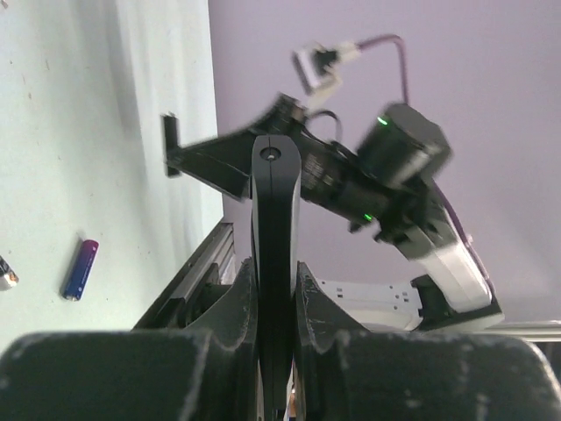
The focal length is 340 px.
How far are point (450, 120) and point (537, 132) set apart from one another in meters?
0.200

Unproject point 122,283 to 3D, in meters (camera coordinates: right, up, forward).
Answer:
(-0.143, -0.062, 0.302)

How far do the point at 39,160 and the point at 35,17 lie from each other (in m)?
0.085

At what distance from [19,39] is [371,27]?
0.691 meters

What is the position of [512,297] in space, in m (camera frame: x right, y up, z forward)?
(0.594, -0.219, 0.881)

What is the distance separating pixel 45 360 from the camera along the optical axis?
0.124 feet

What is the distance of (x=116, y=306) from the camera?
0.942 ft

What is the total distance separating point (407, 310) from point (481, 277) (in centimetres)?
11.5

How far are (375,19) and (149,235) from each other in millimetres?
648

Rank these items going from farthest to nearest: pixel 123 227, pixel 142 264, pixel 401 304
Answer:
pixel 401 304 > pixel 142 264 > pixel 123 227

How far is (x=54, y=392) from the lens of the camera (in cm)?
3.5

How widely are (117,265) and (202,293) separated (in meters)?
0.240

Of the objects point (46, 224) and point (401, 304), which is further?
point (401, 304)

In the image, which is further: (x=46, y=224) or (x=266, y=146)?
(x=46, y=224)

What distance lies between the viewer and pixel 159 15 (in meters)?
0.400

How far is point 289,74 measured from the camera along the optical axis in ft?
2.453

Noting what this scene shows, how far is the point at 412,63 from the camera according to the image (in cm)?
73.5

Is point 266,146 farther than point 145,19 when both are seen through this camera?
No

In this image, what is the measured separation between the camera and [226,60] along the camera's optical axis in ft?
2.434

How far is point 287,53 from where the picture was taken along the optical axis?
28.99 inches

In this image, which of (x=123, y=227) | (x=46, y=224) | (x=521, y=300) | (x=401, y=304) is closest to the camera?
(x=46, y=224)

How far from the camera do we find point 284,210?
8.6 centimetres

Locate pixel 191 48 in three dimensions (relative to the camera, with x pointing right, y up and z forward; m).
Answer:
(-0.145, 0.258, 0.534)
